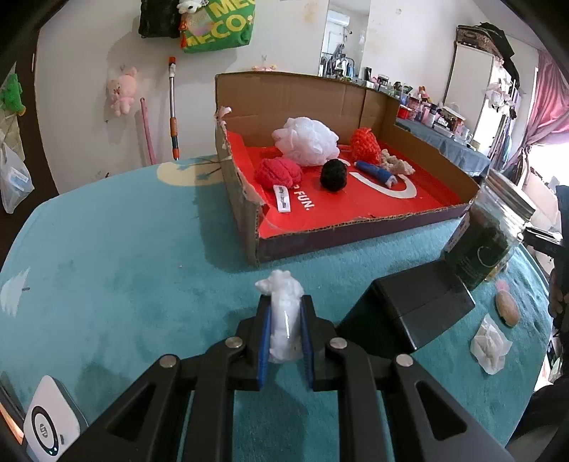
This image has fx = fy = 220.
**Work out how far the point at (351, 156) is from the camera's viewpoint.**
37.7 cm

**Would you say the point at (440, 262) or the point at (318, 376) is farther from the camera?**
the point at (440, 262)

**The point at (332, 118) — depth?**
36.1 cm

**I'd like to know the distance between the point at (318, 376) and the point at (254, 324).**
3.7 cm

**Based on this photo, what's the distance between the point at (332, 118) and the point at (159, 176)?**
32.5 cm

**What distance separates the point at (122, 299) from the point at (351, 156)?**
41.3 cm

